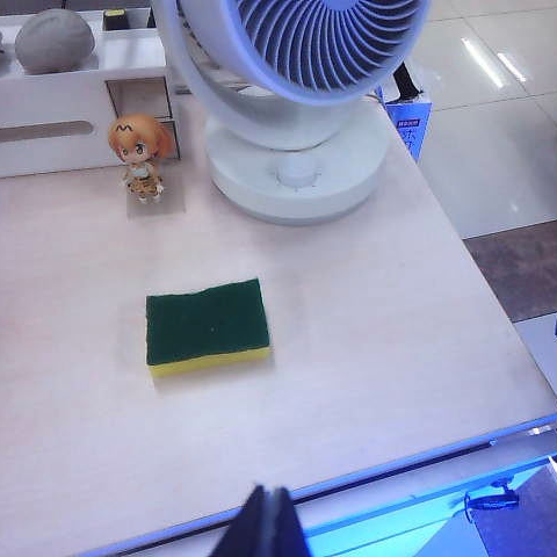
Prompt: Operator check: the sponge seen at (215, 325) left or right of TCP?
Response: left

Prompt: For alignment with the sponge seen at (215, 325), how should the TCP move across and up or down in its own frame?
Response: 8.7 cm left, then 17.7 cm down

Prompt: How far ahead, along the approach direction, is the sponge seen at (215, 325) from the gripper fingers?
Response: around 31.6 cm

